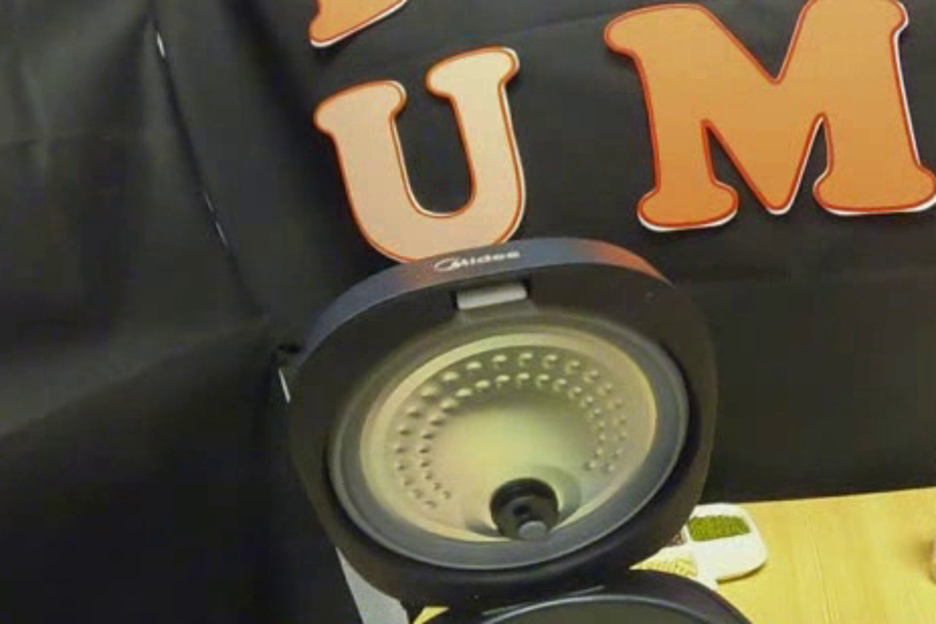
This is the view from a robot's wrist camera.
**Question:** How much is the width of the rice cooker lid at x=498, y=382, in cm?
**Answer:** 22.4

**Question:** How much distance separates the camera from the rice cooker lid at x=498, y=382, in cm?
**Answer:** 32.4

